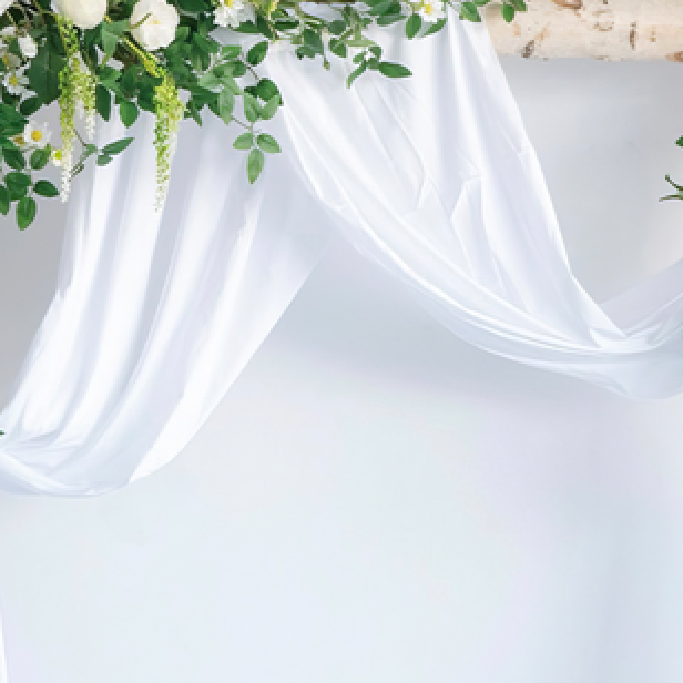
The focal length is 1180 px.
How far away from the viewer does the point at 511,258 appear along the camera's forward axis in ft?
5.74

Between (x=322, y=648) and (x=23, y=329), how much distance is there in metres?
0.72

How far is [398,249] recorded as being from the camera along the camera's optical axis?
5.60 ft

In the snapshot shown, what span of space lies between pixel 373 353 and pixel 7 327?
1.98 ft

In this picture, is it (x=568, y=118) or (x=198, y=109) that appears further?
(x=568, y=118)

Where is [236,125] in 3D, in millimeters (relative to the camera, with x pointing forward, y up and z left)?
(1739, 316, 154)

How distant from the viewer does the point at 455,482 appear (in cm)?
198

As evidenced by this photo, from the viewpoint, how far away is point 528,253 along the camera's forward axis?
1.76 m

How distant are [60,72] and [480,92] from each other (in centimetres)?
60

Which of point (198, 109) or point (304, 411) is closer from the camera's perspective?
point (198, 109)

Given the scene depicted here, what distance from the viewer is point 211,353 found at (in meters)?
1.71

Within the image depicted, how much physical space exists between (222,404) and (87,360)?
31cm

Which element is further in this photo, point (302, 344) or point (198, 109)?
point (302, 344)

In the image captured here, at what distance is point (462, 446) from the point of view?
6.49ft

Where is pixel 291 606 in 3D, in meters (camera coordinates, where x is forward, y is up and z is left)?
(1.95, -0.44, 0.08)

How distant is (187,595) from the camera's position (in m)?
1.94

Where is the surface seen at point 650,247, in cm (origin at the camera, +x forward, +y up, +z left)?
(199, 16, -52)

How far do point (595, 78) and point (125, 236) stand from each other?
0.84 meters

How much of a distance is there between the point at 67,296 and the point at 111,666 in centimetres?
65

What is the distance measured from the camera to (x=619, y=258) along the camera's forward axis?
78.3 inches

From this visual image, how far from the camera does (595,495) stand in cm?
198
